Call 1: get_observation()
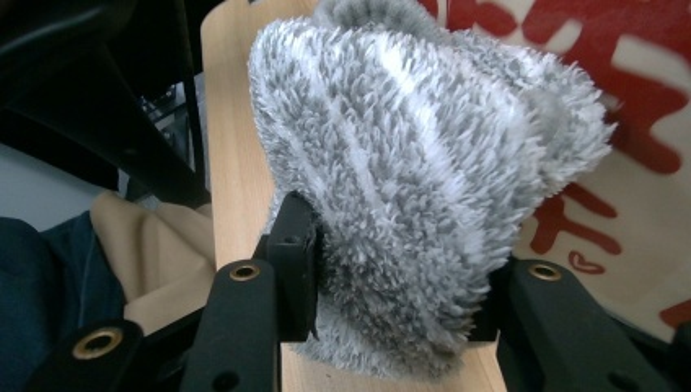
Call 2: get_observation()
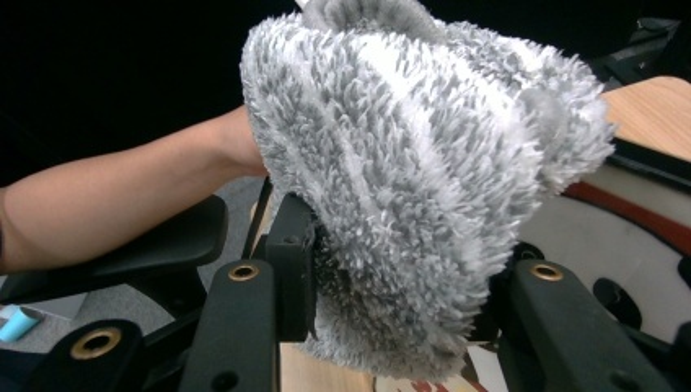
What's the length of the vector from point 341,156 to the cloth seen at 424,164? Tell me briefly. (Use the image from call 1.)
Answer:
Looks like 0.7 inches.
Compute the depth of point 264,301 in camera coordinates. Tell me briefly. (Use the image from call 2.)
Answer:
Depth: 2.5 inches.
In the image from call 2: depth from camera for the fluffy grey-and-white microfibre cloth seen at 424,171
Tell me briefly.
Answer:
2.8 inches.
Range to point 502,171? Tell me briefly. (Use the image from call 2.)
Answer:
Point 502,171 sits about 2.7 inches away.
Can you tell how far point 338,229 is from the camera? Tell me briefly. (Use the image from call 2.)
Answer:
It's about 3.3 inches away.
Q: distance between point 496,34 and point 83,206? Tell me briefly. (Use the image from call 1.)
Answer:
Around 57.3 inches.
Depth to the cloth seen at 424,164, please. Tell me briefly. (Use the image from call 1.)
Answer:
The camera is 2.8 inches from the cloth seen at 424,164.
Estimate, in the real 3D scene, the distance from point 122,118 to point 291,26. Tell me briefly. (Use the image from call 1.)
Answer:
About 13.1 inches apart.
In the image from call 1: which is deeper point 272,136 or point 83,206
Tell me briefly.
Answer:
Probably point 83,206.
